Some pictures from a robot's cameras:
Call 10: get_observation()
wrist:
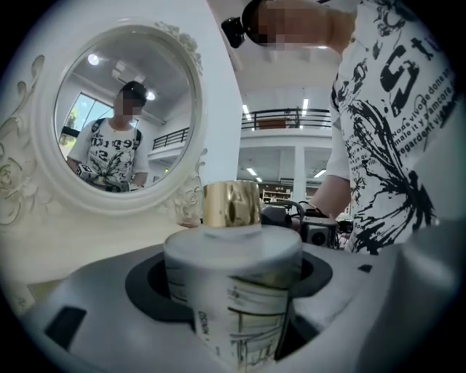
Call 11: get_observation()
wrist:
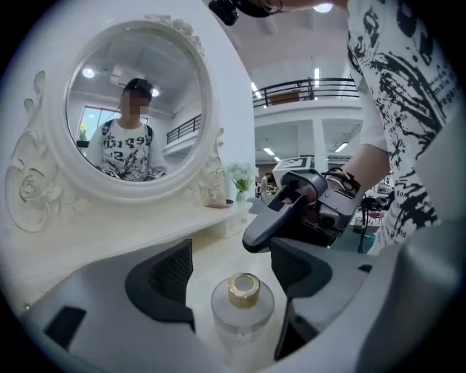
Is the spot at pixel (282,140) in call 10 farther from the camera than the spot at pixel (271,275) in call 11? Yes.
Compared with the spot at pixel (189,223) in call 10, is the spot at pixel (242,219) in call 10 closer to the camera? Yes.
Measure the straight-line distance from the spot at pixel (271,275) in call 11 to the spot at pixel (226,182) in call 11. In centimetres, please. 39.5cm.
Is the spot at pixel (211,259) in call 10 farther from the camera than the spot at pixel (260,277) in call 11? No.
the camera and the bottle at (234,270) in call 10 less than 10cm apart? Yes.
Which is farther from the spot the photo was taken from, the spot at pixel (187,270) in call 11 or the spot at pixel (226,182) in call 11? The spot at pixel (226,182) in call 11.
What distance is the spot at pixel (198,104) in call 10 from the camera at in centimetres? 40.1cm.
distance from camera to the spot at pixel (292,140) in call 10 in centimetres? 251.0cm.
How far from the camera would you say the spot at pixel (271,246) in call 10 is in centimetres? 6.4cm.
